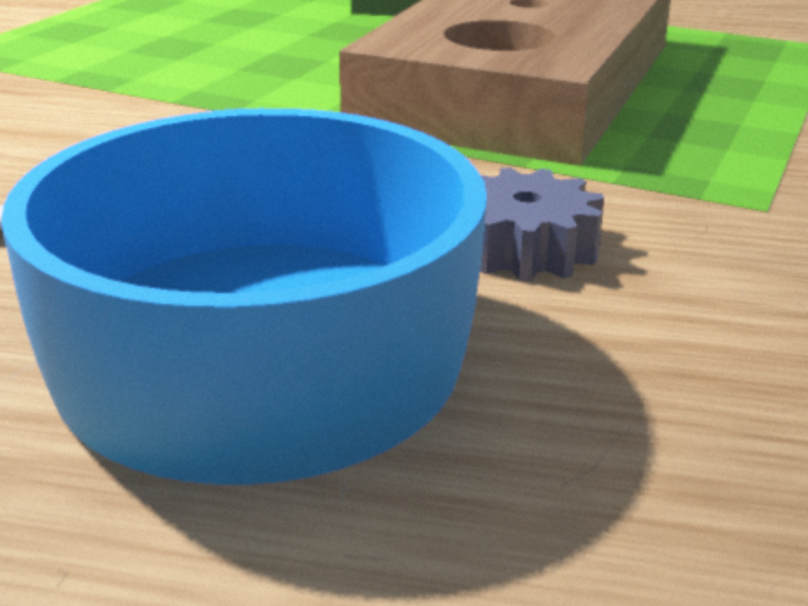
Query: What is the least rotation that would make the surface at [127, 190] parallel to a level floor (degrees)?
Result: 87
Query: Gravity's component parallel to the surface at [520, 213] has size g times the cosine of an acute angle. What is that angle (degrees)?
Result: 89
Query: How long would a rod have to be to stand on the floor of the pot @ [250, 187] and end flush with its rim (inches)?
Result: 1.5
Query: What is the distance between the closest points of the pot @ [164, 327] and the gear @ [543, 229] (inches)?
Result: 0.8
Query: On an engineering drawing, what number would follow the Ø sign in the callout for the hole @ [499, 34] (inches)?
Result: 1.7
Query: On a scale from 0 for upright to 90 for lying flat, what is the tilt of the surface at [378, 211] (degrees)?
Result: 6
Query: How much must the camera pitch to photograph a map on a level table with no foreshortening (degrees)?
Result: 60
